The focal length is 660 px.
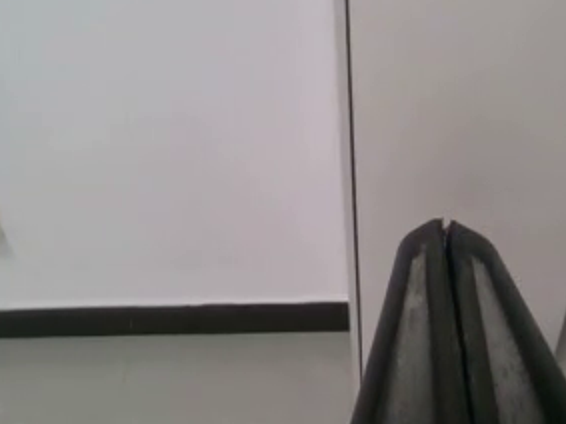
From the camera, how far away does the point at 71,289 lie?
108.8 centimetres

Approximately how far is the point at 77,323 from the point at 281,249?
375 millimetres

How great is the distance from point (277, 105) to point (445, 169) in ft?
1.091

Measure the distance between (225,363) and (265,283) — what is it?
0.151 metres

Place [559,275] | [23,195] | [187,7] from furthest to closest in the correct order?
[23,195]
[187,7]
[559,275]

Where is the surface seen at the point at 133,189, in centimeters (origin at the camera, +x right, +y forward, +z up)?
(-20.1, 95.4, 2.9)

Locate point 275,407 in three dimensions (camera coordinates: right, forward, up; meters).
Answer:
(-0.012, 1.008, -0.301)

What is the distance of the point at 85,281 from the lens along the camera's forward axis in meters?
1.077

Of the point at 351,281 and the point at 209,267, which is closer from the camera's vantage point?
the point at 351,281

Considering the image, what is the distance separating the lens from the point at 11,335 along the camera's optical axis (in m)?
1.157

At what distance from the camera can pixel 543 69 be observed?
0.500 meters

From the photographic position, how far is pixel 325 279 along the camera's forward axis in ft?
3.403

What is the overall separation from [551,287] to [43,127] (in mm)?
656

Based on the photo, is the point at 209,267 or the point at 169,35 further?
the point at 209,267

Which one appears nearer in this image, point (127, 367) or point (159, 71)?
point (159, 71)

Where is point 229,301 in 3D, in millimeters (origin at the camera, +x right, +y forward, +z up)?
(-84, 1079, -145)

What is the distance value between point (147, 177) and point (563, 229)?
565 millimetres

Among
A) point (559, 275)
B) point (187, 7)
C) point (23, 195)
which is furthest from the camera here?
point (23, 195)

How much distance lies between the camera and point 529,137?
21.28 inches

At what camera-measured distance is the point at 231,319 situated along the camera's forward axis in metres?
1.096

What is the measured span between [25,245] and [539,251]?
0.751 m

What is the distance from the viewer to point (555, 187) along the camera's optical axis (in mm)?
571

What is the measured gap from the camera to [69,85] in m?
0.863
